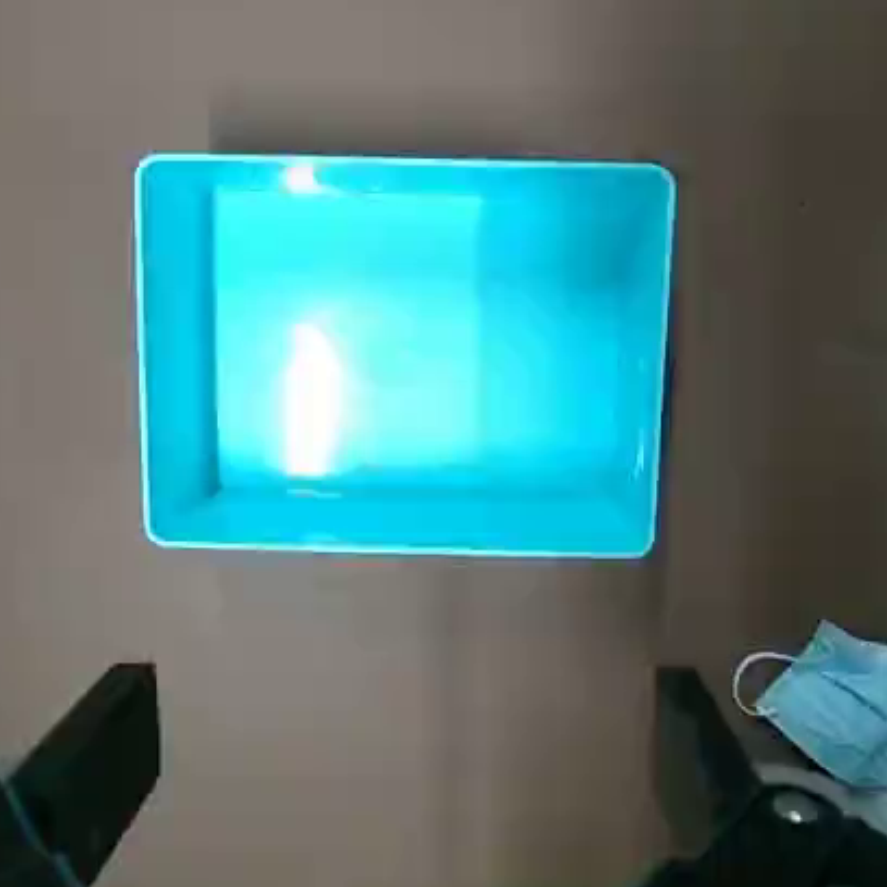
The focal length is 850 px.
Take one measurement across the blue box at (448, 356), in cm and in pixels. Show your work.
Physical span ≈ 32.4 cm
Endpoints: (139, 350), (665, 361)
Apparent span = √((665 - 139)² + (361 - 350)²) = 526 px
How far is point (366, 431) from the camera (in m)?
0.620
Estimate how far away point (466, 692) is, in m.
0.649
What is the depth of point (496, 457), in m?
0.622
